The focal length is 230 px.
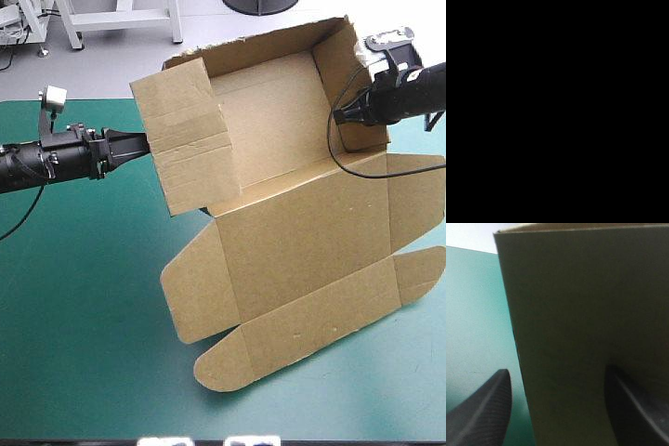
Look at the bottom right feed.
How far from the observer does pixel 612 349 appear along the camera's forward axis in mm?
115

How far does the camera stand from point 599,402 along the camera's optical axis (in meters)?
0.136

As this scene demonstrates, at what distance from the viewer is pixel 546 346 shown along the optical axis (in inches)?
5.29

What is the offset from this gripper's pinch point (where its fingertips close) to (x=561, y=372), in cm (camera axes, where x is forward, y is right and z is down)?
(1.8, 0.2, -0.3)

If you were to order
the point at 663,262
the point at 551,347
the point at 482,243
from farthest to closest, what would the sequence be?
the point at 482,243 → the point at 551,347 → the point at 663,262

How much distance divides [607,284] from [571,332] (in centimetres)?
3.3

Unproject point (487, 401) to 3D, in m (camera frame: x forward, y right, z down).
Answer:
(0.087, -0.026, 0.025)

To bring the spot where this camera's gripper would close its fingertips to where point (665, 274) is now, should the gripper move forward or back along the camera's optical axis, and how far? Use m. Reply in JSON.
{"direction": "back", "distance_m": 0.032}

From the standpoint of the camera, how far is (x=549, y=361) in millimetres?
139

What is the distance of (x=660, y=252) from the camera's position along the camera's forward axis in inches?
3.41

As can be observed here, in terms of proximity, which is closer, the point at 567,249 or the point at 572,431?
the point at 567,249

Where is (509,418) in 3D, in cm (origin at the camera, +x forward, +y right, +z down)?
(11.4, -2.4, 4.1)

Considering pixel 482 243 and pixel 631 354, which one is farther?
pixel 482 243

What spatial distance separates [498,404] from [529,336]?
4.8 cm

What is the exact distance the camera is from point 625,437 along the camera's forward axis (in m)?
0.094

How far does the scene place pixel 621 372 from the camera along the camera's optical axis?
0.107 metres

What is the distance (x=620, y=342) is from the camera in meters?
0.111

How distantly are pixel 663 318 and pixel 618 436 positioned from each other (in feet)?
0.178

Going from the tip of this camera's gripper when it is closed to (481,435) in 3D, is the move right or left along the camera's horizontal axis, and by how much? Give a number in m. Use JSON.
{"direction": "left", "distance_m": 0.026}

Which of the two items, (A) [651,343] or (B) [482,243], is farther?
(B) [482,243]

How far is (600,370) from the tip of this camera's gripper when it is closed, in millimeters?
24

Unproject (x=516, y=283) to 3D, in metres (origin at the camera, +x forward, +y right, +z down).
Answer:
(0.122, -0.022, -0.028)

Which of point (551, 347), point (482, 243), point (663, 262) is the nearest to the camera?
point (663, 262)

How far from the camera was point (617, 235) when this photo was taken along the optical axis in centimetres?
9.0

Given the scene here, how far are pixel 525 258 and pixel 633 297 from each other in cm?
5.5

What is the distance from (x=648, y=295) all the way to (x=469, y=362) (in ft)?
1.373
